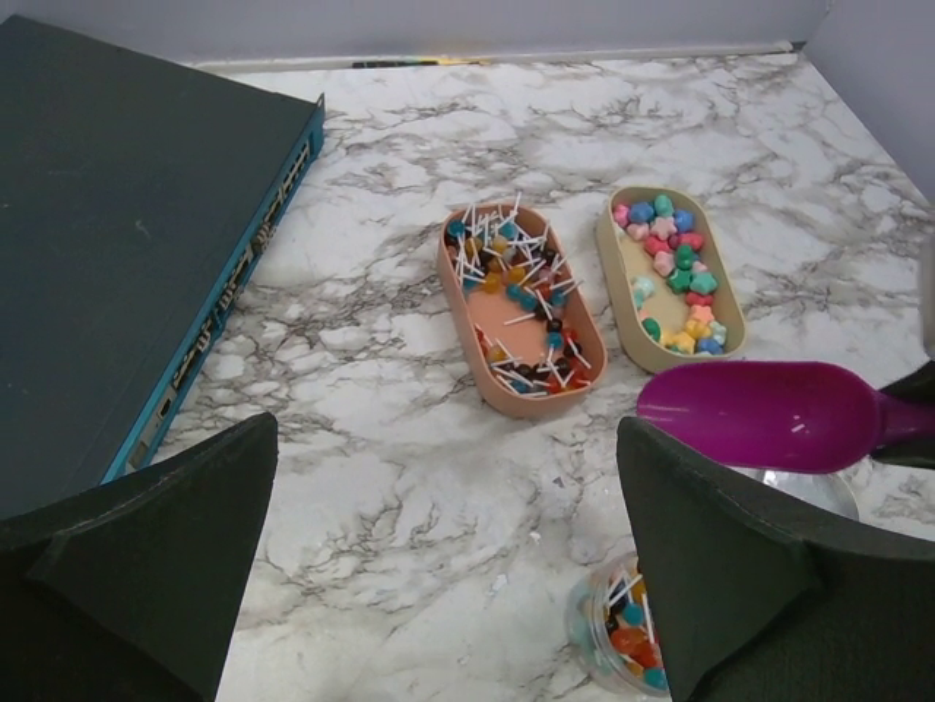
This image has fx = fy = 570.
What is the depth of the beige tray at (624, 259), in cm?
54.1
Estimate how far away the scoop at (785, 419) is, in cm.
29.8
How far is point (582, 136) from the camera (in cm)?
63.9
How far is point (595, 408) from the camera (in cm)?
47.4
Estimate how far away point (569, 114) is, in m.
0.654
